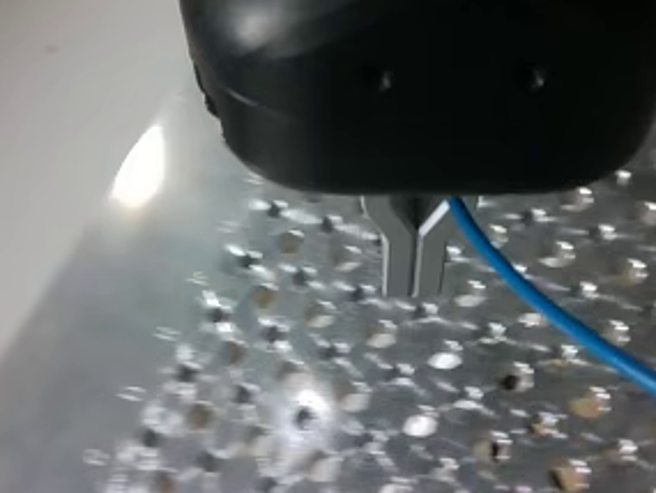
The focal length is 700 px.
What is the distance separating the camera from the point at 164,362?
214mm

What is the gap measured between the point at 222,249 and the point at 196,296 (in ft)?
0.057

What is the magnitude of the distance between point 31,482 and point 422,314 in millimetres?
122

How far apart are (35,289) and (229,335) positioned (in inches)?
2.86

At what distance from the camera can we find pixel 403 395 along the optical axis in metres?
0.193

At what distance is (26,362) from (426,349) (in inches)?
4.95

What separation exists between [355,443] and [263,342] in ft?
0.138

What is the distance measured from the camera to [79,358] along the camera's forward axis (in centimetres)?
22.1

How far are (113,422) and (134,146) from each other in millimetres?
104

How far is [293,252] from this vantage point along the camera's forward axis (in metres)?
0.224

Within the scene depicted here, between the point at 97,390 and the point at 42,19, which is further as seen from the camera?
the point at 42,19

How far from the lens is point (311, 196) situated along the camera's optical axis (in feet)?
0.762

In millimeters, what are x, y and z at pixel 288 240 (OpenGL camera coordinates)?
(-13, 2, -227)

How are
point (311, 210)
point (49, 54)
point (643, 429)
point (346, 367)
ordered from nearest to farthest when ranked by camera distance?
1. point (643, 429)
2. point (346, 367)
3. point (311, 210)
4. point (49, 54)

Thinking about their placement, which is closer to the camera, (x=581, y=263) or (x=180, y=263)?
(x=581, y=263)

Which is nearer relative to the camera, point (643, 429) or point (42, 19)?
point (643, 429)

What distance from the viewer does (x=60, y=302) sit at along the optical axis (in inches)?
9.16

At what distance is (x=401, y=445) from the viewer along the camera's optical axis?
0.612ft

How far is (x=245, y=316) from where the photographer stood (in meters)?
0.216

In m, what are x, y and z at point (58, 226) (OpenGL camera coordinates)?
(-0.094, 0.007, -0.249)

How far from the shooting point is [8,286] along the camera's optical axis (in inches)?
9.50

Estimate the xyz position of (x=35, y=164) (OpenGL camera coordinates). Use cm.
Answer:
(-10.9, 3.0, -26.7)

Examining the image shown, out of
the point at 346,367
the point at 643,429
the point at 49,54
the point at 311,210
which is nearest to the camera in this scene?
the point at 643,429
